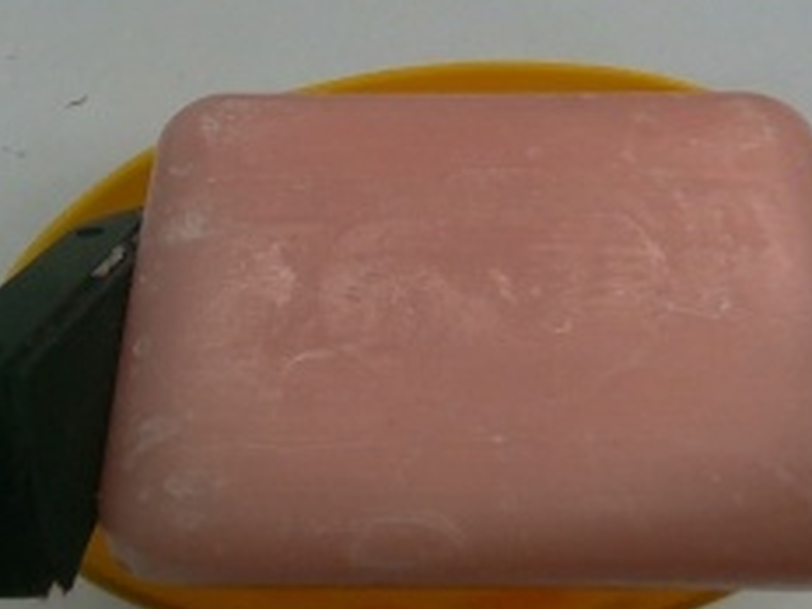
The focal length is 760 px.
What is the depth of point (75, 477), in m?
0.07
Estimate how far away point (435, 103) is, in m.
0.08
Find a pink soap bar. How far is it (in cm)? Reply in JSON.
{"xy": [498, 372], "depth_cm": 7.0}
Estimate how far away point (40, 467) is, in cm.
6.4
